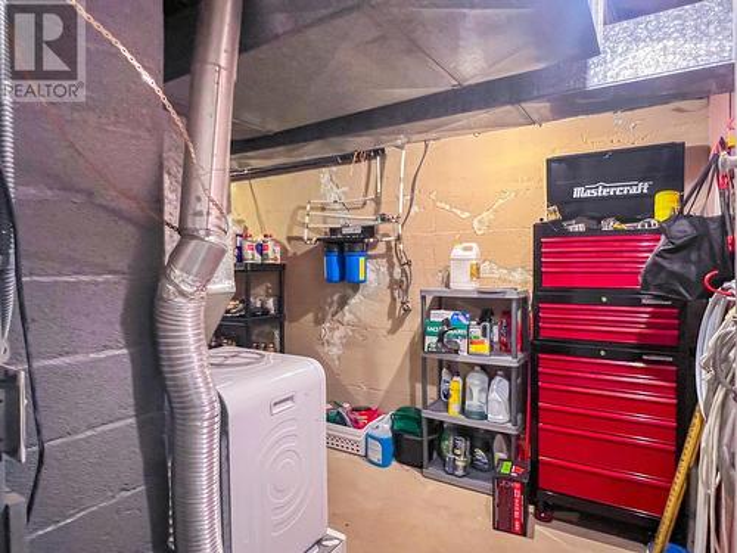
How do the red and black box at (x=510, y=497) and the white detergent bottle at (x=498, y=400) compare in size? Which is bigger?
The red and black box is physically larger.

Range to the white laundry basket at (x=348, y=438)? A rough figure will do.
Estimated at 2.6 m.

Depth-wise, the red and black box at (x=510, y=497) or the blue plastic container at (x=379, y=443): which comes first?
The red and black box, by the look of it.

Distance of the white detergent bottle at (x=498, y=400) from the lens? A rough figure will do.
It's about 2.3 m away.

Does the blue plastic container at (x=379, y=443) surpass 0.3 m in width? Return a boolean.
false

